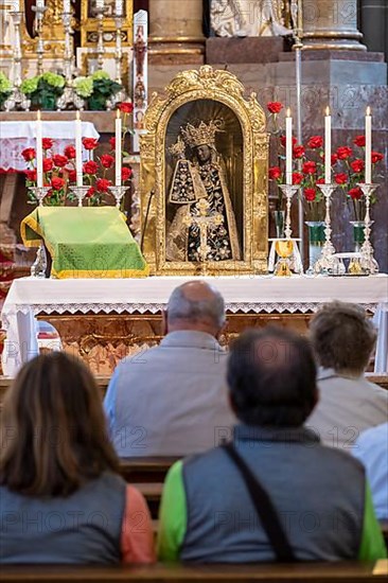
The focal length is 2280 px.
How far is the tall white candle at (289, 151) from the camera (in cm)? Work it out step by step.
Edges: (289, 108), (288, 185)
Real size ≈ 39.1 cm
Size in the image = √((289 - 288)² + (185 - 108)²) = 77 px
Depth = focal length × real size / size in the image = 2280 × 39.1 / 77 = 1157.8 cm
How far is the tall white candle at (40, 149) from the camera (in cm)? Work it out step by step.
Edges: (38, 110), (40, 188)
Real size ≈ 39.6 cm
Size in the image = √((40 - 38)² + (188 - 110)²) = 78 px
Depth = focal length × real size / size in the image = 2280 × 39.6 / 78 = 1157.5 cm
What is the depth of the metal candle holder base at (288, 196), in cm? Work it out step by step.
Edges: (285, 184), (290, 239)
Real size ≈ 28.5 cm
Size in the image = √((290 - 285)² + (239 - 184)²) = 55 px
Depth = focal length × real size / size in the image = 2280 × 28.5 / 55 = 1181.5 cm
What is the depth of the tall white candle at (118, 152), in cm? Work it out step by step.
Edges: (118, 110), (118, 186)
Real size ≈ 39.1 cm
Size in the image = 186 - 110 = 76 px
Depth = focal length × real size / size in the image = 2280 × 39.1 / 76 = 1173.0 cm
